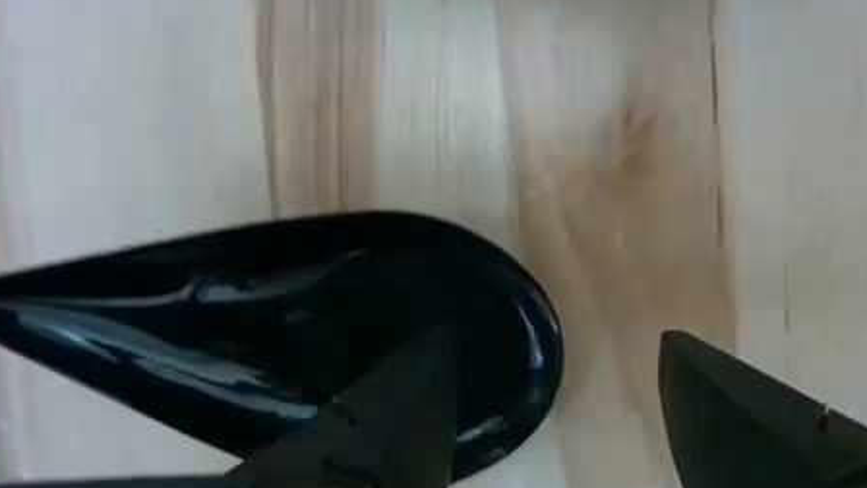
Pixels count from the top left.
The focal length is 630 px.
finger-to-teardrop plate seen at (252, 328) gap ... 2.1 in
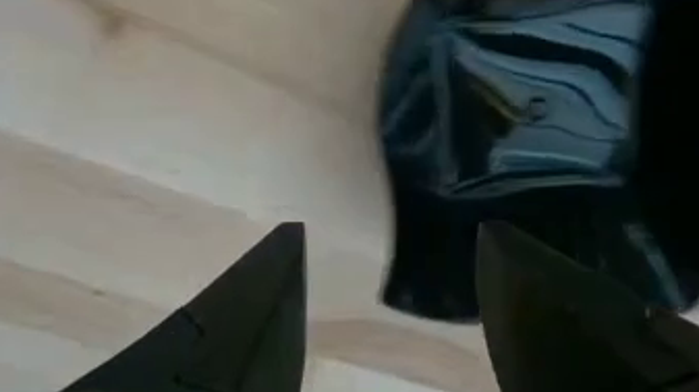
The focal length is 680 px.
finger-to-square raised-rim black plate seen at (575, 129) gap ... 3.0 in
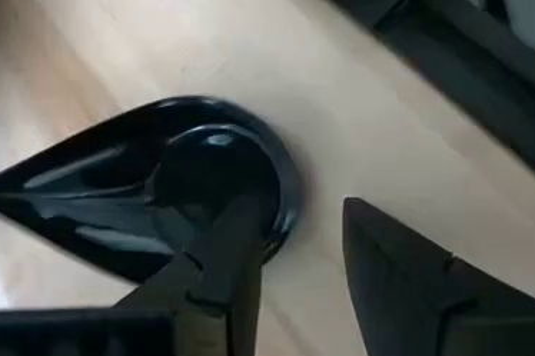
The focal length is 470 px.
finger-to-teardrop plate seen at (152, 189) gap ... 1.8 in
